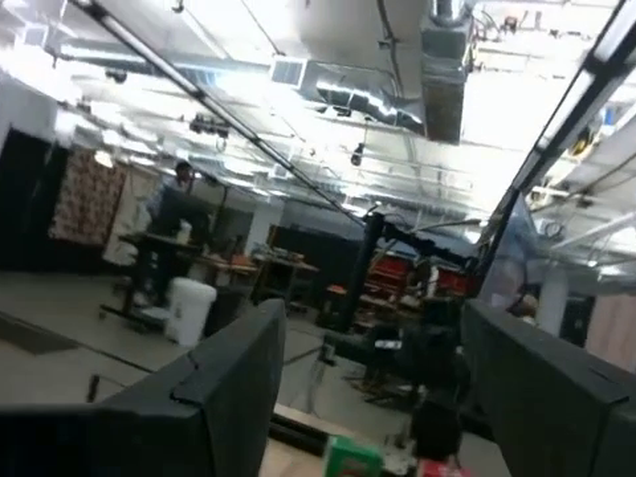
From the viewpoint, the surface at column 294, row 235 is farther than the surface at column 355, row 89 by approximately 4.3 feet.
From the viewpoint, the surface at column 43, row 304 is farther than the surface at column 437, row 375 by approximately 12.3 feet.
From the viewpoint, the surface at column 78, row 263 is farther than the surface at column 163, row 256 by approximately 2.4 feet.
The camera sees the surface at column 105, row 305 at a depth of 16.2 feet.
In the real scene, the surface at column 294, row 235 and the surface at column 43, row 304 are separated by 8.8 feet, point to point.
